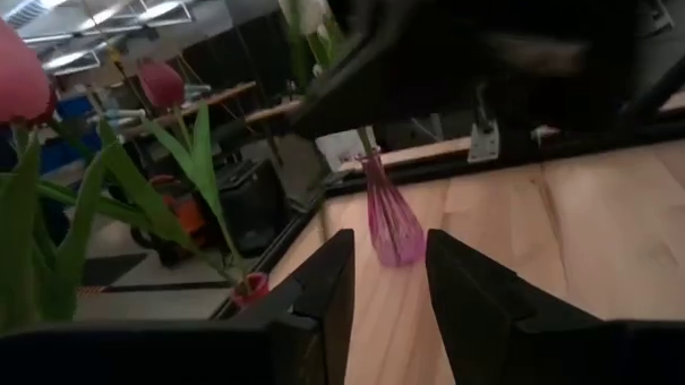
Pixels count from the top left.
How far off is the leaf located at 18,196 from the hand's fingertips? Measure in cm.
About 15.8cm

